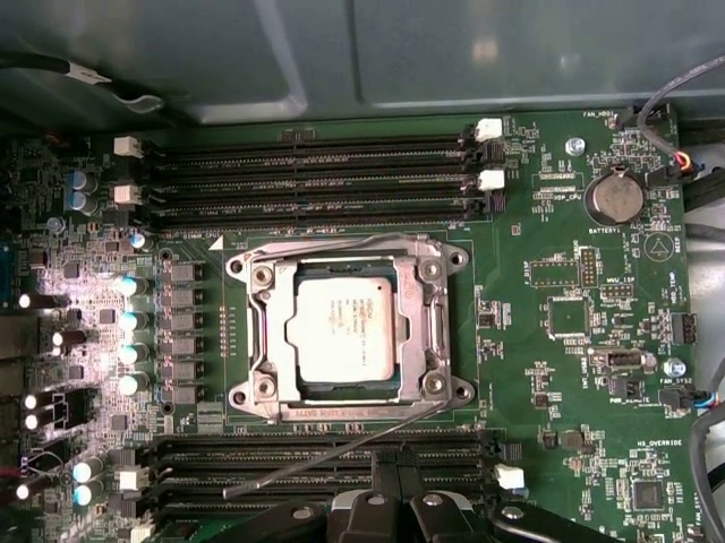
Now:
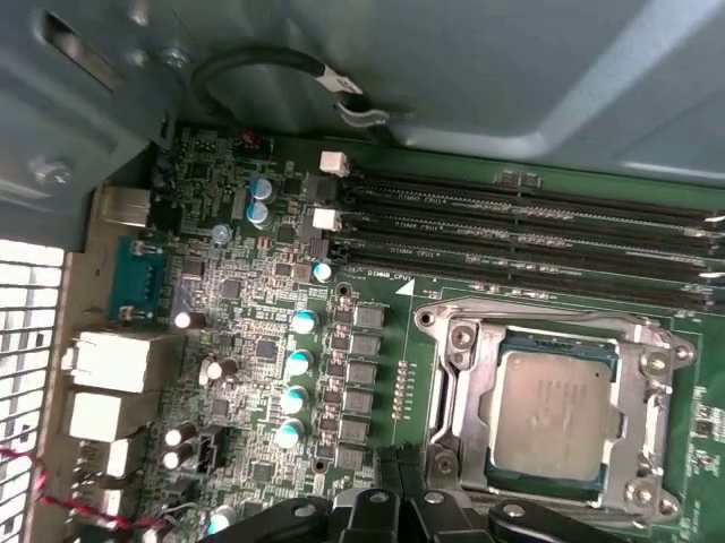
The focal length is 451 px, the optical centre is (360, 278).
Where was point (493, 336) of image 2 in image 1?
[287, 270]
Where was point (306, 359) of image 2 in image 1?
[135, 317]
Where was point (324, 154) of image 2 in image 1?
[116, 140]
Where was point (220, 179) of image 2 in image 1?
[49, 179]
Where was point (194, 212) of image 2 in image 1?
[31, 210]
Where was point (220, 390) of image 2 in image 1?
[74, 358]
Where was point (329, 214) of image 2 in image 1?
[124, 189]
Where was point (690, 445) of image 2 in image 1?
[477, 336]
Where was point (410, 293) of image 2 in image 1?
[221, 247]
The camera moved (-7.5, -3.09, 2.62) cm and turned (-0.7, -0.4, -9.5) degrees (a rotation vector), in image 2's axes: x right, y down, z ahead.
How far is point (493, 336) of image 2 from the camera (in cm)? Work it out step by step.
In image 1: (287, 270)
Lens distortion: small
With the camera's turn undone = (287, 270) rotated by (0.7, 0.4, 9.5) degrees = (293, 253)
Parallax in x = 293 - 493 = -200 px
Pixels from centre = 293 - 360 = -67 px
Depth = (focal length * move right - pixels from centre * move ahead) / parallax = (451 * (-7.5) - (-67) * 2.62) / (-200) = (-3382.5 - (-175.54)) / (-200) = -3206.96 / (-200) = 16.0 cm
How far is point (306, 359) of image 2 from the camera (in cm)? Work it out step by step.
In image 1: (135, 317)
Lens distortion: small
With the camera's turn undone = (135, 317) rotated by (0.7, 0.4, 9.5) degrees = (136, 274)
Parallax in x = 136 - 306 = -170 px
Pixels from centre = 136 - 360 = -224 px
Depth = (focal length * move right - pixels from centre * move ahead) / parallax = (451 * (-7.5) - (-224) * 2.62) / (-170) = (-3382.5 - (-586.88)) / (-170) = -2795.62 / (-170) = 16.4 cm
